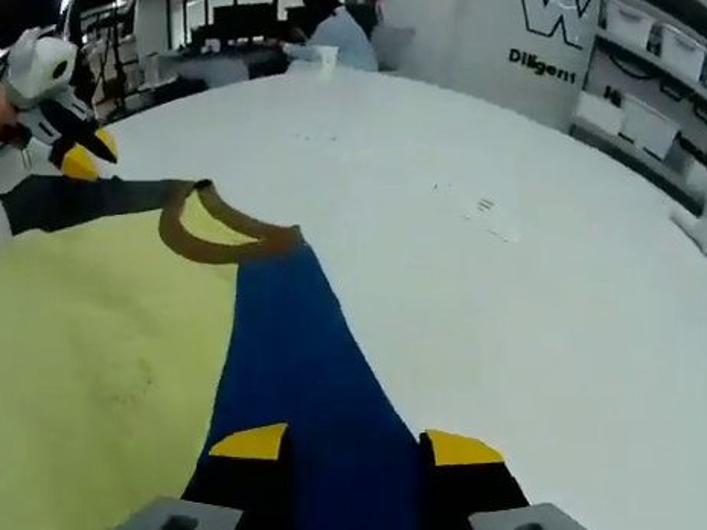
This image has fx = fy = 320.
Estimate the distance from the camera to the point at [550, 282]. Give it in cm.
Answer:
approx. 21.1 centimeters
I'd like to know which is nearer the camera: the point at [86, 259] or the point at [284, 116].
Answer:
the point at [86, 259]
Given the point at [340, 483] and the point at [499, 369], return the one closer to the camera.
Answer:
the point at [340, 483]
